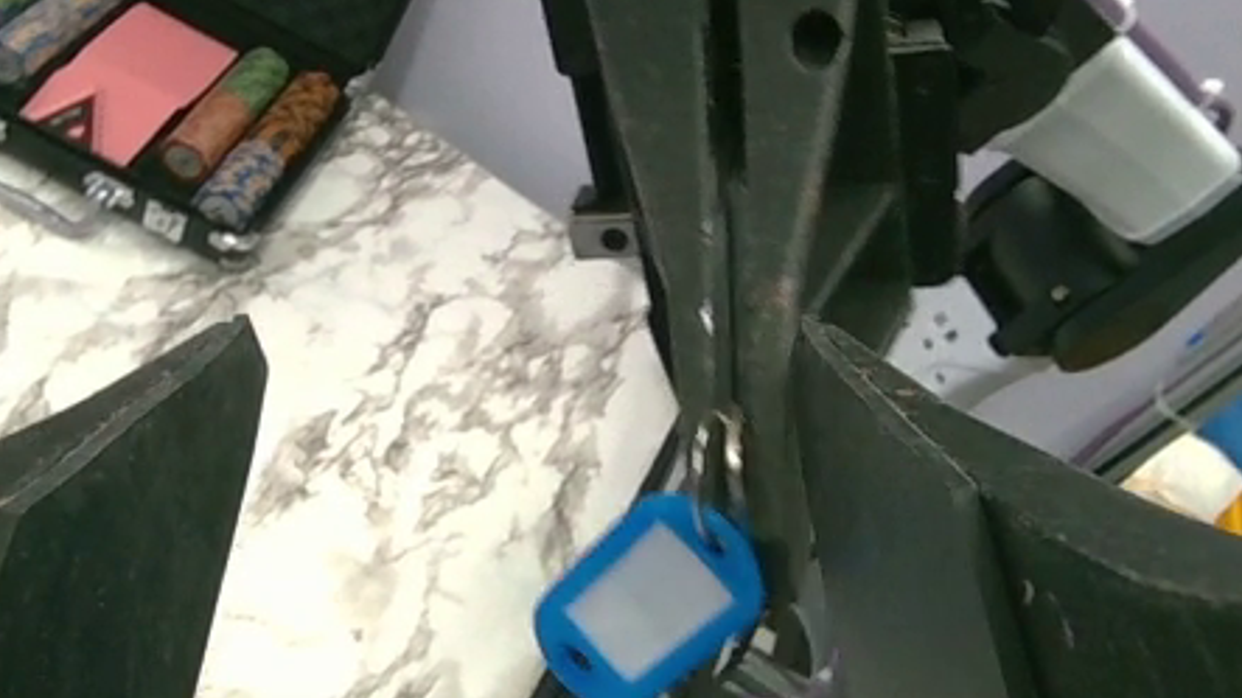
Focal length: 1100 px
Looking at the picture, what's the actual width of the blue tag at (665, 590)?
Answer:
2.3cm.
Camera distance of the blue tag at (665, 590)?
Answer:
15.2cm.
